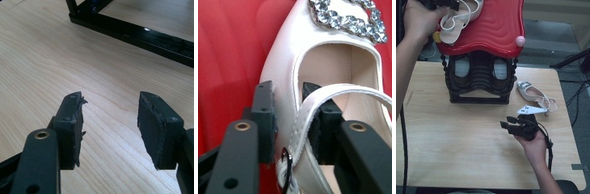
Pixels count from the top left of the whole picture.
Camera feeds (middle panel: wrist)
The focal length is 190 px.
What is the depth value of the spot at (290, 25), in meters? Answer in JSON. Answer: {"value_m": 0.124}
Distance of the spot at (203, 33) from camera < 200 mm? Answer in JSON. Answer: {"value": true}
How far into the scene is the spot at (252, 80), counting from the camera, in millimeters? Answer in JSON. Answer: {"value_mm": 137}
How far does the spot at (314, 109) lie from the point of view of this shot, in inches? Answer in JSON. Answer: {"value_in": 3.4}
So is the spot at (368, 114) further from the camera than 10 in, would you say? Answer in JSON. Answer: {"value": false}
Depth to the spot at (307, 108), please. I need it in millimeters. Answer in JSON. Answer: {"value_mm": 88}
